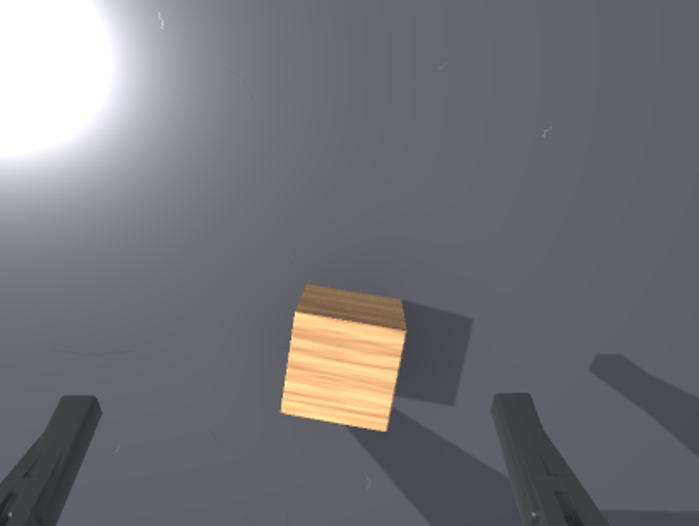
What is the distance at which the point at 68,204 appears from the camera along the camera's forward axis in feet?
0.62

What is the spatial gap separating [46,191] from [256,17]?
0.295 ft

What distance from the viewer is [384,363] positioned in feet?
0.53

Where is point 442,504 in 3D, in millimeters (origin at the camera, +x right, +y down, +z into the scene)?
(33, 88, 208)

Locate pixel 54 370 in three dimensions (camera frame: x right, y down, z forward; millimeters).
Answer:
(-107, 39, 202)

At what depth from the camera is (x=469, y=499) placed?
20.7 centimetres

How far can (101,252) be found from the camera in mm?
191

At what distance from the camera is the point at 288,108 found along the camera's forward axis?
7.04 inches

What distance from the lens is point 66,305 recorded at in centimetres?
19.6

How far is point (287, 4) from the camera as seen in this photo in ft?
0.56

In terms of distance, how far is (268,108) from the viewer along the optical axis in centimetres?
17.9

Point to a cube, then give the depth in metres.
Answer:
[344,358], 0.163 metres
